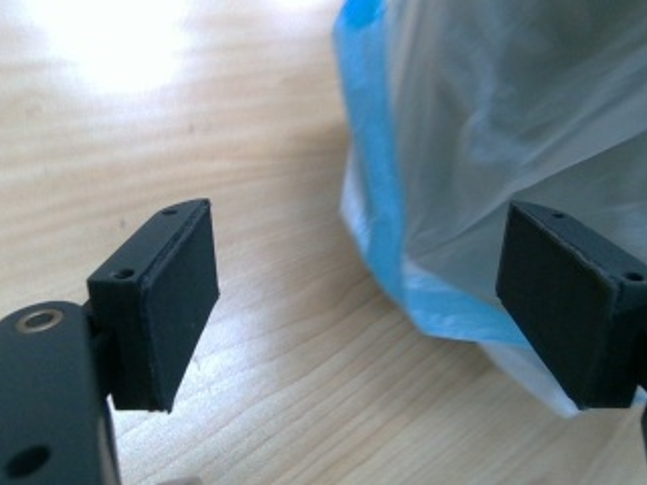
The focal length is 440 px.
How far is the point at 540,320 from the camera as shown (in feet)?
0.30

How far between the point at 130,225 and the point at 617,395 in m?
0.21

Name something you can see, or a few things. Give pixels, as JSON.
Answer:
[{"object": "bag", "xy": [561, 112]}]

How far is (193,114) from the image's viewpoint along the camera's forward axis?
0.27 meters

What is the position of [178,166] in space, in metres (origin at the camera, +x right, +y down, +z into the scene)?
(-0.081, -0.043, 0.249)

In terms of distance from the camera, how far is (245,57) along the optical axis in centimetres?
32.1

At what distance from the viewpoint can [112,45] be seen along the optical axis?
289 millimetres

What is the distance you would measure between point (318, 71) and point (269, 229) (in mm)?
158

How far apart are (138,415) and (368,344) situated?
10.8cm

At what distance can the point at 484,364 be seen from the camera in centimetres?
23.4

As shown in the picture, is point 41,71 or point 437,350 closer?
point 437,350

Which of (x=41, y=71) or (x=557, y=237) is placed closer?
(x=557, y=237)

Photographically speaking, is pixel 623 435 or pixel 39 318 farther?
pixel 623 435

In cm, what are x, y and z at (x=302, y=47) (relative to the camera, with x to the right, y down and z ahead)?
(-1.7, -15.5, 34.9)

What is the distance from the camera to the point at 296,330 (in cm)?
21.4

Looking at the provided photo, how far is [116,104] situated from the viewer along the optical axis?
261 millimetres

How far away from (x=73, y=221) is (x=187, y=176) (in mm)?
61

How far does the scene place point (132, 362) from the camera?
7.6 centimetres
